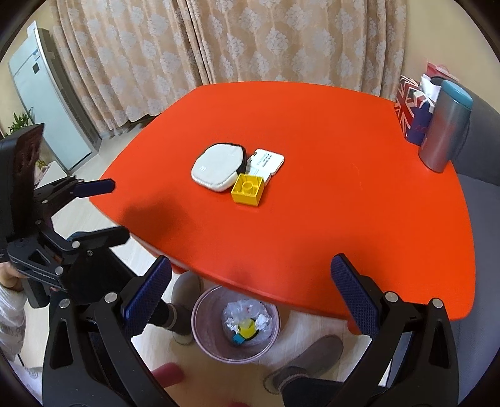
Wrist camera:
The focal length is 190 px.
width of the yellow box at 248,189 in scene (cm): 3.6
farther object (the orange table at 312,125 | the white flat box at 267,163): orange table
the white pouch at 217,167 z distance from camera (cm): 25.9
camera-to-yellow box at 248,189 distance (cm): 22.8
